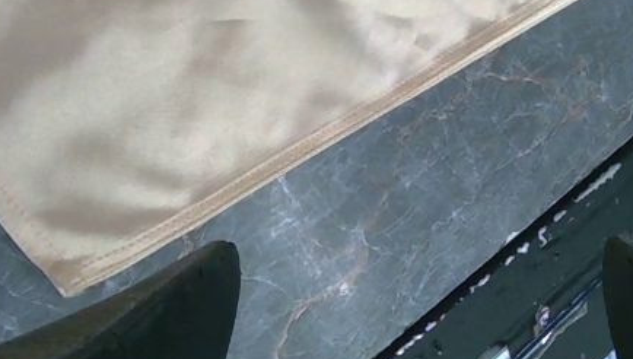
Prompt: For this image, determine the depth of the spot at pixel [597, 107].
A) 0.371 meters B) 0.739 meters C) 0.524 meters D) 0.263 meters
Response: A

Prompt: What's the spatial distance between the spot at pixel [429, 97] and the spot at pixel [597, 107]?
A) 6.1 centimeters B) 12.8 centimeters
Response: B

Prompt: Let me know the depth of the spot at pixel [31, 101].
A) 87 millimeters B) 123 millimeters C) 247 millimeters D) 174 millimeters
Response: C

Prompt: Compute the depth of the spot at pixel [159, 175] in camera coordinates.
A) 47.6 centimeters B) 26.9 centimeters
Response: B

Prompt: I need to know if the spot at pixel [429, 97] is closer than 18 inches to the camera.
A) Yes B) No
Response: A

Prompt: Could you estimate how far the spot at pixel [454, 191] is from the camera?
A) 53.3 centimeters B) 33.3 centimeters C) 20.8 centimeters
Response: B

